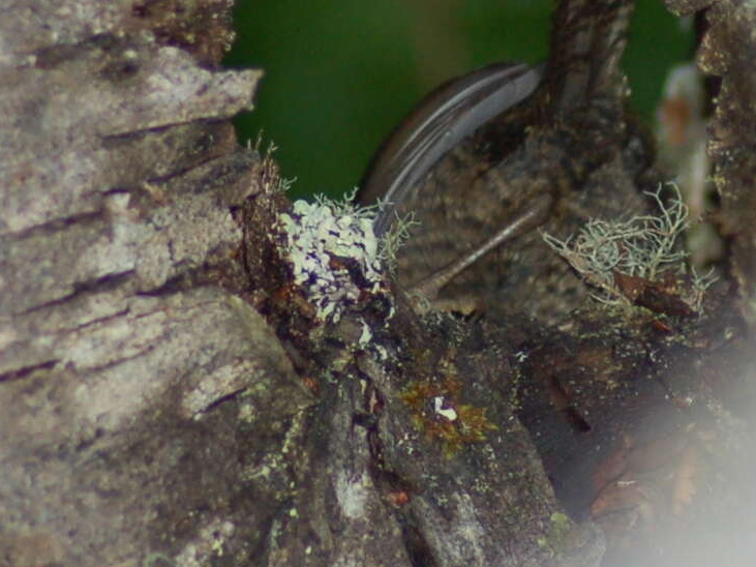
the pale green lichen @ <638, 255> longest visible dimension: 1.1 inches.
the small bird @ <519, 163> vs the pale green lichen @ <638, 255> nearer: The pale green lichen.
